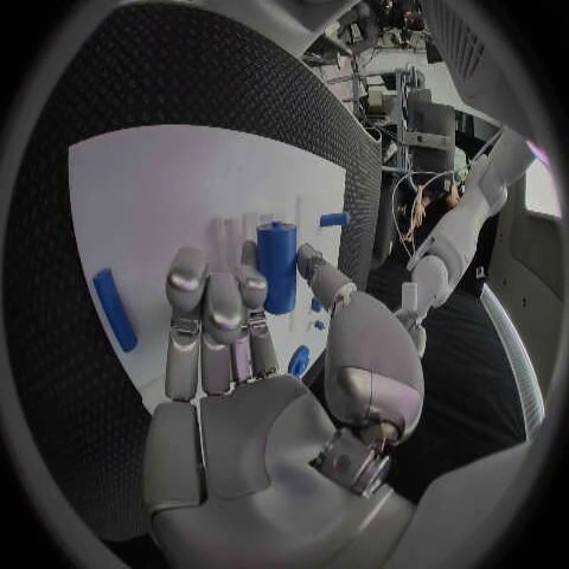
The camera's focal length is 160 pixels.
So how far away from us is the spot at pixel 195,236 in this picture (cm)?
12.4 cm.
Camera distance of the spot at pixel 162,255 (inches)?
4.2 in.
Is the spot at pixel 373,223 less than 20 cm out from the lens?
Nope.
